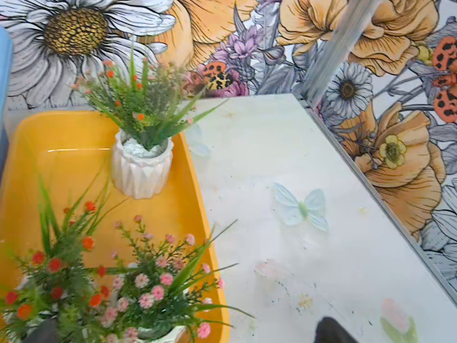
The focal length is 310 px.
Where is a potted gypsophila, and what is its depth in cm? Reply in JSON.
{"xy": [140, 98], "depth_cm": 42.1}
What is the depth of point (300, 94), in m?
0.82
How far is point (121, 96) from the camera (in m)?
0.42
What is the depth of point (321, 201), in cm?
57.5
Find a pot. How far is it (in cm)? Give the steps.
Pixel: (140, 168)
Endpoints: (112, 161), (168, 171)
Size in pixels = sqrt((168 - 112)^2 + (171 - 161)^2) = 57 px
Real size: about 8.4 cm
Distance = focal length * real size / size in pixels = 310 * 8.4 / 57 = 45.7 cm
